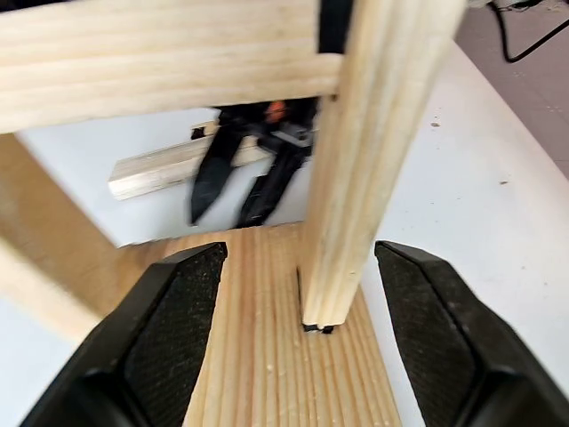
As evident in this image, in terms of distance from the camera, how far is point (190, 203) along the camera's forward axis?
197 mm

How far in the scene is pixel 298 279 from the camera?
0.494ft

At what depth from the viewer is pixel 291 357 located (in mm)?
124

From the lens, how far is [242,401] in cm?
11.4

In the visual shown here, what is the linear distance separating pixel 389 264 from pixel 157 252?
135mm

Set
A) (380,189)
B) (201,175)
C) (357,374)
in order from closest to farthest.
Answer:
1. (380,189)
2. (357,374)
3. (201,175)

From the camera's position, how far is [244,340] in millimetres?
131

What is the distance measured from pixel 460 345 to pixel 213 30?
0.08 meters

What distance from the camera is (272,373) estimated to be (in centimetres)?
12.1

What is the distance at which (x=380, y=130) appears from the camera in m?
0.07

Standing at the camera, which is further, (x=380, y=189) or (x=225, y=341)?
(x=225, y=341)

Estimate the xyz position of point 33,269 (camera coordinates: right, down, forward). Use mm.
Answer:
(-92, 14, 95)

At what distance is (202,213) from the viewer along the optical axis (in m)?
0.20

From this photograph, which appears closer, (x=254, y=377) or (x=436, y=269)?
(x=436, y=269)

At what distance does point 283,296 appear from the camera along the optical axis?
0.14m

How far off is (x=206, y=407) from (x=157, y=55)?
0.413 feet

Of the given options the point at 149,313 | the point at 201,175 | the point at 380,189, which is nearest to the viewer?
the point at 149,313

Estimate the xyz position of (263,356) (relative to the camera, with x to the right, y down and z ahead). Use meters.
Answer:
(-0.013, 0.059, 0.125)

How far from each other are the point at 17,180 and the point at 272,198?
0.13 meters

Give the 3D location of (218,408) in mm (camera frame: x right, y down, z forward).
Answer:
(-31, 75, 113)

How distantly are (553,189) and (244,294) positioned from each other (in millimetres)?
239

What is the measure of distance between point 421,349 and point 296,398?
0.07 m
